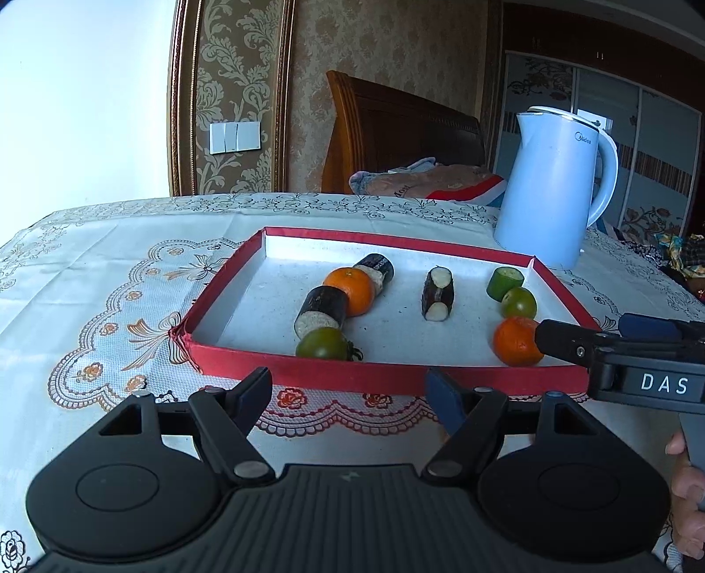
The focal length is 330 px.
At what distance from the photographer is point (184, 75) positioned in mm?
638

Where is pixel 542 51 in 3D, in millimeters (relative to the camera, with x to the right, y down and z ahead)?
(2064, -2573, 2335)

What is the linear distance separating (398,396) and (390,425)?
0.94 inches

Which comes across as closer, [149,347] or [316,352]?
[316,352]

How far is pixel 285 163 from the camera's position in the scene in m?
1.069

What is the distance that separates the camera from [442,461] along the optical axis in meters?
0.062

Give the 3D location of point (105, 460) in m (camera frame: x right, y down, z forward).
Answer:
(-0.054, 0.037, 0.051)

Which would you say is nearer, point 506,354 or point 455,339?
point 506,354

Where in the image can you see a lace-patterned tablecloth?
(110,287)

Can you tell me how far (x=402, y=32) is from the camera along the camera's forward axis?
50.60 inches

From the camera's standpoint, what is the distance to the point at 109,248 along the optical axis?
0.354 m

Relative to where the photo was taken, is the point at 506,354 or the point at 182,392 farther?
the point at 506,354

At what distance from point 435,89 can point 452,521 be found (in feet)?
7.247

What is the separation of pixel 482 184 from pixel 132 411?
1.764m

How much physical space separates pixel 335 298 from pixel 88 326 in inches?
8.61

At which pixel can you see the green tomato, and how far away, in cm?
(323, 345), 19.2 cm

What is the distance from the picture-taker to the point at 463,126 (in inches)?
82.54

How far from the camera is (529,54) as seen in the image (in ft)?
8.021

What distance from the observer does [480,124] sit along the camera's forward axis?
246.1 centimetres
